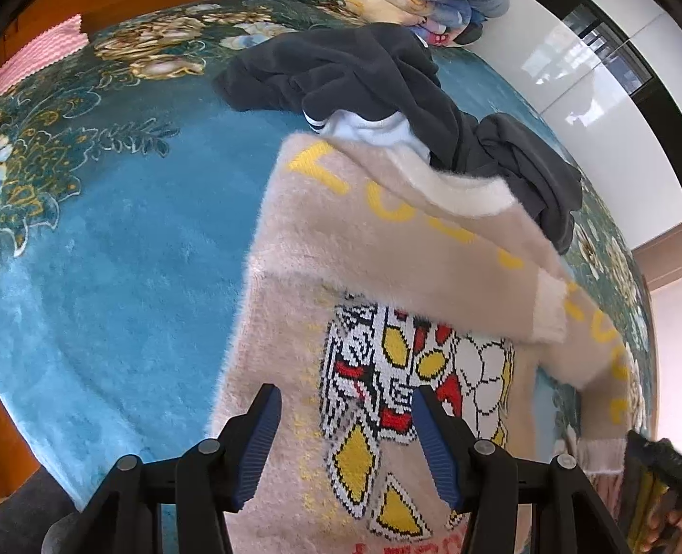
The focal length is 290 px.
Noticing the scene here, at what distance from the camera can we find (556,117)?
3.667 ft

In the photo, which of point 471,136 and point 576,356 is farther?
point 471,136

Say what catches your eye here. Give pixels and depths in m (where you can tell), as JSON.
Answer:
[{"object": "crumpled dark grey garment", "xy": [377, 86], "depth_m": 0.236}, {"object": "blue floral blanket", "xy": [124, 263], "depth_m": 0.171}, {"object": "fuzzy beige sweater", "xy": [386, 272], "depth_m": 0.222}, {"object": "pink cloth", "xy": [37, 57]}]

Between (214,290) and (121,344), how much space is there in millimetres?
77

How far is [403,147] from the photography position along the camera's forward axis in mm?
290

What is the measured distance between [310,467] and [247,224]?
0.183m

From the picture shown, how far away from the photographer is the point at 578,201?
0.992ft

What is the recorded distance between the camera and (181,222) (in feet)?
0.663

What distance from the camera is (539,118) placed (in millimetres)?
957

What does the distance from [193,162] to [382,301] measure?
0.685ft

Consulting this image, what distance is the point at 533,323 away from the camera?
0.260 m

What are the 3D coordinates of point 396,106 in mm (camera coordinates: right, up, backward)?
(53, 169, -248)

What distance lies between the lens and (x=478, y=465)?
61 millimetres

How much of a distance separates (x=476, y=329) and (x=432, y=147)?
19.6cm

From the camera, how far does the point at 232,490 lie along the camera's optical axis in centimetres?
5.5

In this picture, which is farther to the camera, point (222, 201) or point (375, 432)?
point (222, 201)

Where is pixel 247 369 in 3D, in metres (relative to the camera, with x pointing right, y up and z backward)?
(-0.059, -0.057, -0.169)

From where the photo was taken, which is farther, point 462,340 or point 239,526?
point 462,340
